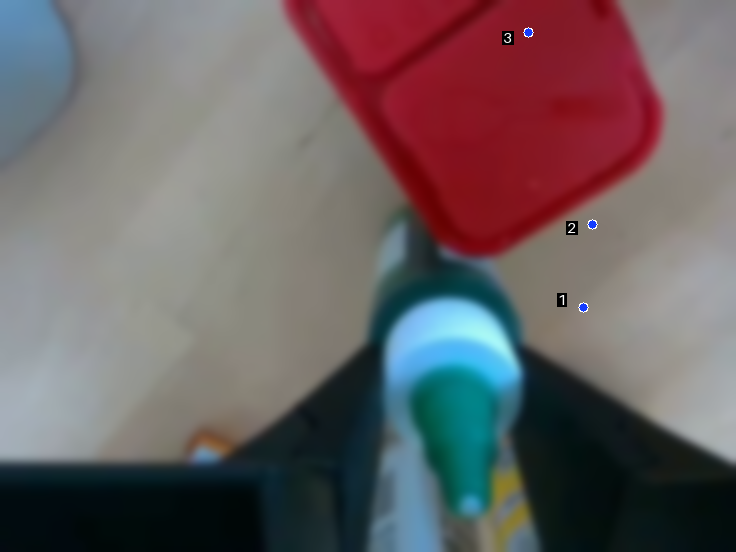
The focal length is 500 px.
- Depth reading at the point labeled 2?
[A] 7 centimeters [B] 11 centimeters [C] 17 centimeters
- [C]
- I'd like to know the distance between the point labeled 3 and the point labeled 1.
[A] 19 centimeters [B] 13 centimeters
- [B]
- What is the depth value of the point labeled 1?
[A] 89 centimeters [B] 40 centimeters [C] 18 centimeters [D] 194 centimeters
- [C]
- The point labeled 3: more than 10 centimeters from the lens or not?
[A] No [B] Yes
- [A]
